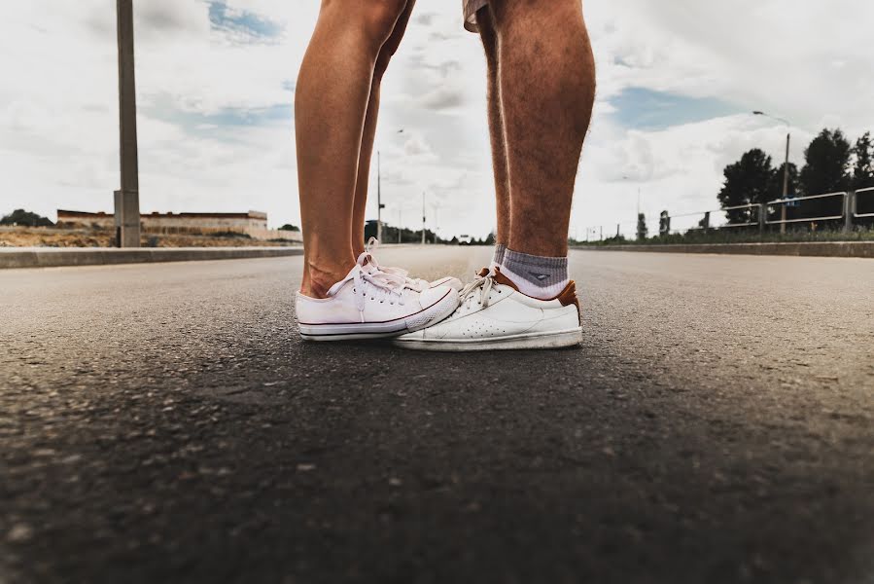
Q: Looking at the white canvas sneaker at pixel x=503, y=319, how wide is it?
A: roughly 0.12 meters
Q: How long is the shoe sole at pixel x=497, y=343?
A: roughly 0.29 meters
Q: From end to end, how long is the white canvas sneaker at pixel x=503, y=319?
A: roughly 0.30 meters
